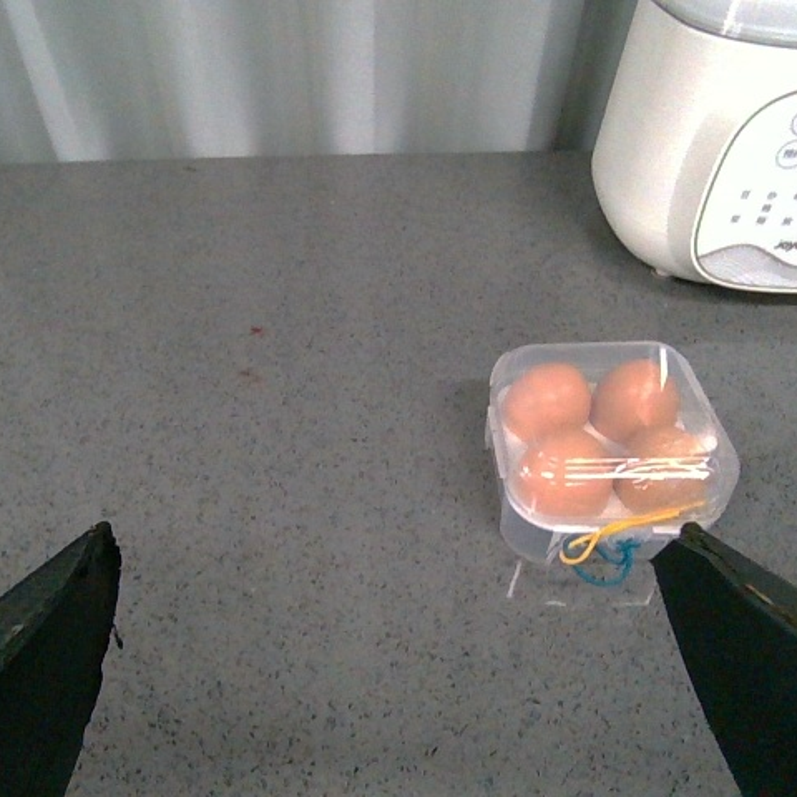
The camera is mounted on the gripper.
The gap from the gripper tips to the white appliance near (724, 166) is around 0.404m.
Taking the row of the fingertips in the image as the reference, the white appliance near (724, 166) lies above it.
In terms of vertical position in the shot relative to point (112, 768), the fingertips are further up.
